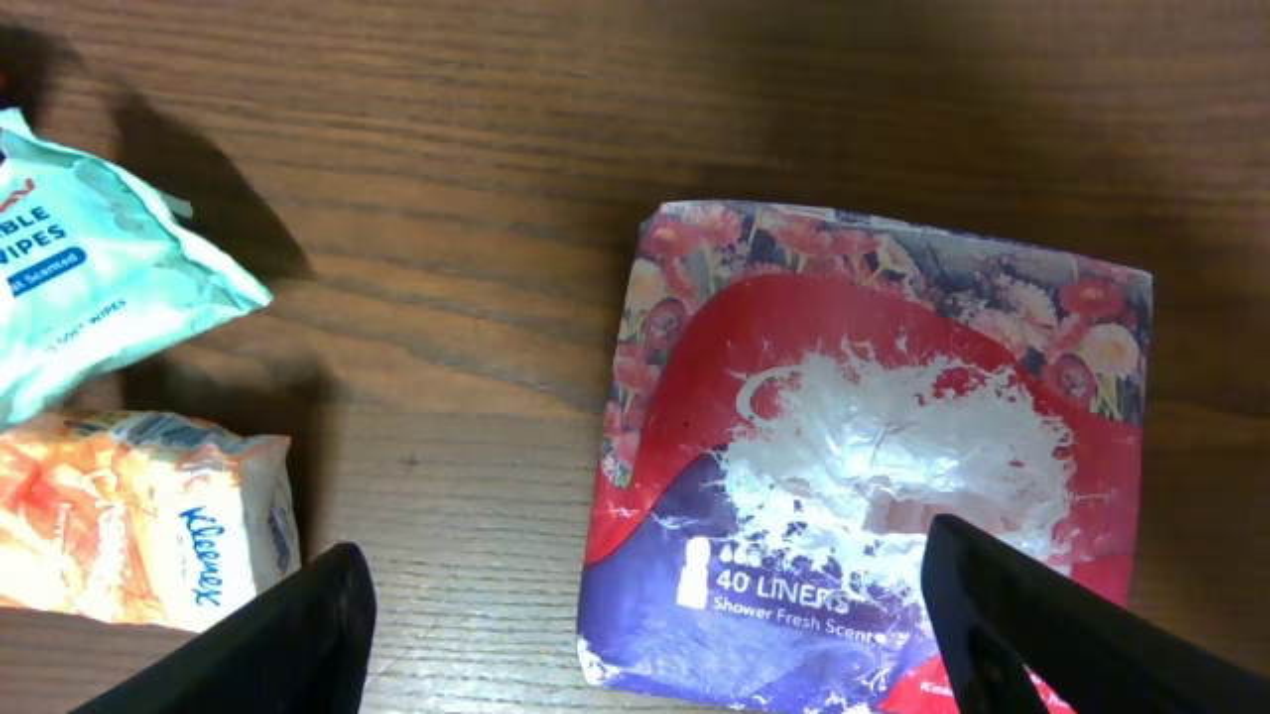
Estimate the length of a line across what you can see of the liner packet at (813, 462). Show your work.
Physical span ≈ 12.4 cm
Endpoints: (605, 434), (1138, 506)
Apparent span = √((1138 − 605)² + (506 − 434)²) = 538 px
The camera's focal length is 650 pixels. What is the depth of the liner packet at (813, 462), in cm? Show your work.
Depth = focal length × physical span / apparent span = 650 × 12.4 / 538 = 15.0 cm
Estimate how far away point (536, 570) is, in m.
0.200
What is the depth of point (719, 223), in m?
0.154
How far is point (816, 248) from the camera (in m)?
0.154
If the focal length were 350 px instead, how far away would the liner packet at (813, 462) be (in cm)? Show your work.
Depth = focal length × physical span / apparent span = 350 × 12.4 / 538 = 8.1 cm
